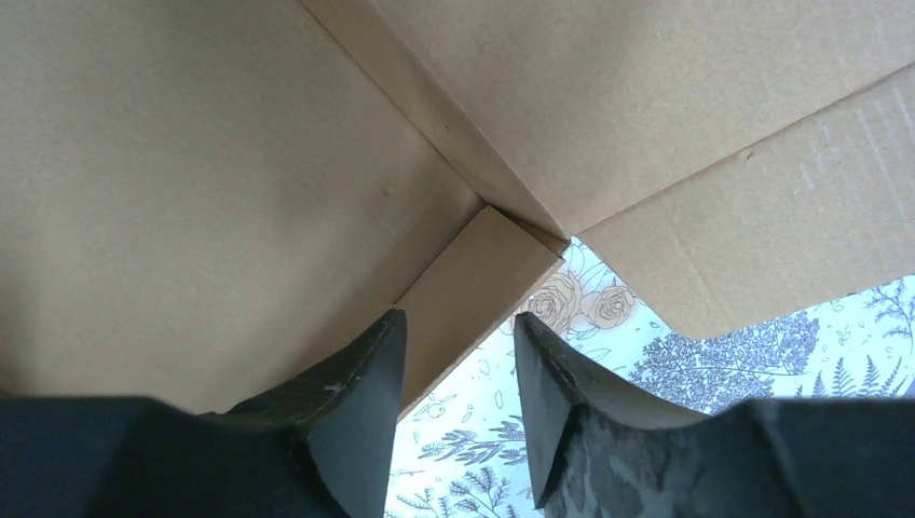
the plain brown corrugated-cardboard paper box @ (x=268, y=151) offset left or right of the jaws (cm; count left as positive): +7.0
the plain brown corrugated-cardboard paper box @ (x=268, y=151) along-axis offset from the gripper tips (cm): 5.9
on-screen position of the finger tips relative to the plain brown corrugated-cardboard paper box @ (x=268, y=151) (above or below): below
